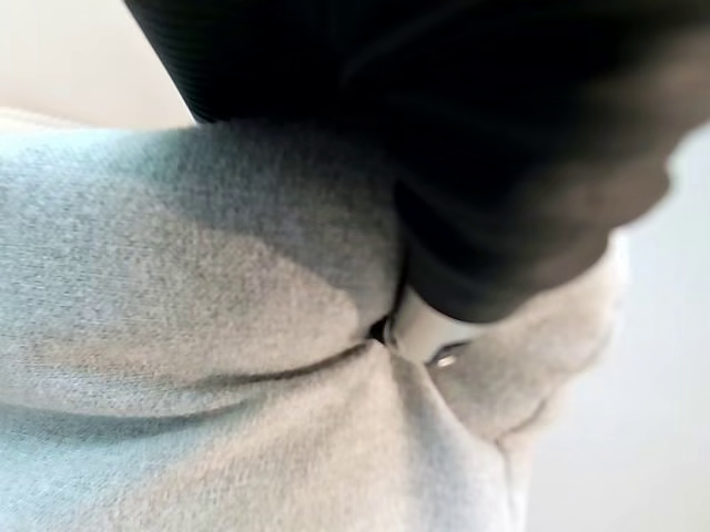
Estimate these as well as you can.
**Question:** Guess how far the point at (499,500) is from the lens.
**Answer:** It's about 11.1 centimeters away.

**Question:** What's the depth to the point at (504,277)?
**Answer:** About 6.7 centimeters from the camera.

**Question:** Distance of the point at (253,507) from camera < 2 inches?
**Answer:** No

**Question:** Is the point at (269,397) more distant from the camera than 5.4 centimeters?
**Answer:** Yes

